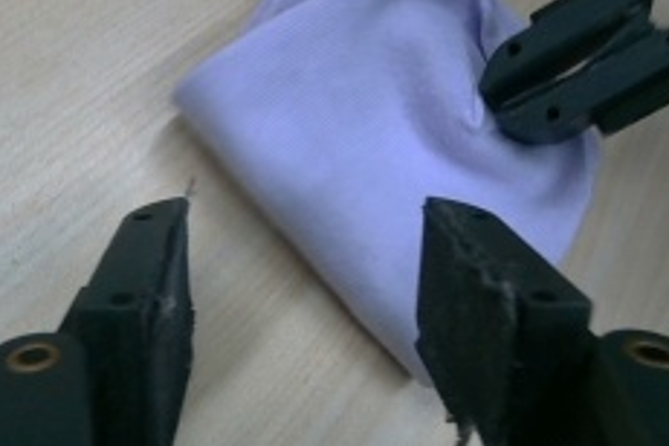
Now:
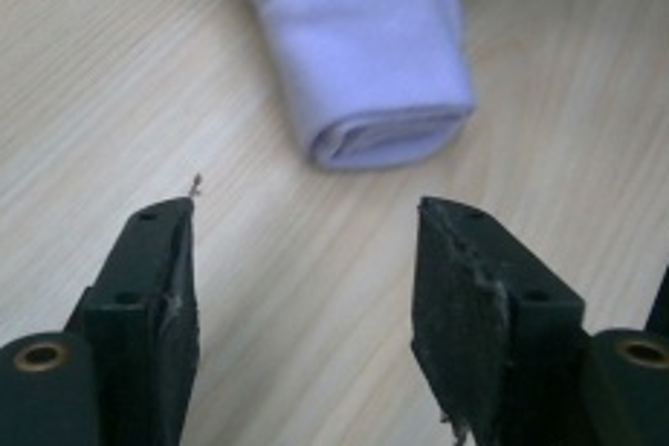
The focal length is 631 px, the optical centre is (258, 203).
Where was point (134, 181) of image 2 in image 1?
hidden
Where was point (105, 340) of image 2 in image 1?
on the gripper
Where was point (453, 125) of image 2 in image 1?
hidden
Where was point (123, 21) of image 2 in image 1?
[139, 85]
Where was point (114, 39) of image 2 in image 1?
[127, 106]
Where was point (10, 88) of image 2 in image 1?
out of view
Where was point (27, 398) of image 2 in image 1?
on the gripper
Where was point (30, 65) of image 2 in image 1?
[22, 128]
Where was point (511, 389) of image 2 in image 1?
on the gripper
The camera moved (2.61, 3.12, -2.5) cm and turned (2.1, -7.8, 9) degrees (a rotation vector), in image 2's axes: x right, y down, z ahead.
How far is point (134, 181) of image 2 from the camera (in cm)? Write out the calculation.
In image 1: hidden, so can't triangulate
Depth by eye ≈ 15.2 cm
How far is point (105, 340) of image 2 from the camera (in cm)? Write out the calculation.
In image 1: it moves with the camera, so can't triangulate
Depth by eye ≈ 7.0 cm
